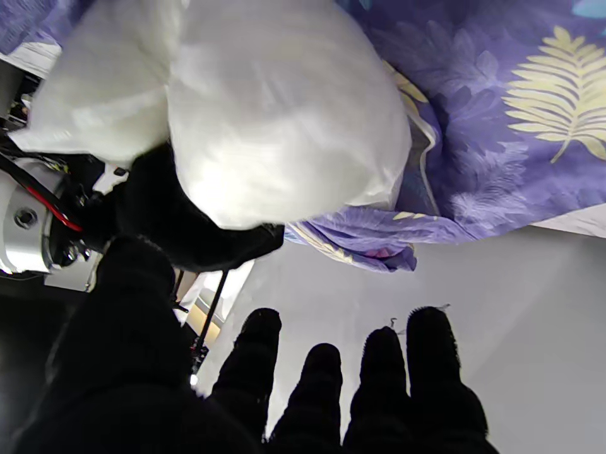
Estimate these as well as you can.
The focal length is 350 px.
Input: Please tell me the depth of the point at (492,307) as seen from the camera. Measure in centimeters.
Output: 45.2
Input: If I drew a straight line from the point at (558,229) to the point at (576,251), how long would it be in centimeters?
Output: 4.0
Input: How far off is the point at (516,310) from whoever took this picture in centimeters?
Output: 43.2
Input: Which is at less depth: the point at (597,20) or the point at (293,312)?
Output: point at (597,20)
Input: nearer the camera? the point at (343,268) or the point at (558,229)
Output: point at (558,229)
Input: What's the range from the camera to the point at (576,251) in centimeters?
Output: 41.8
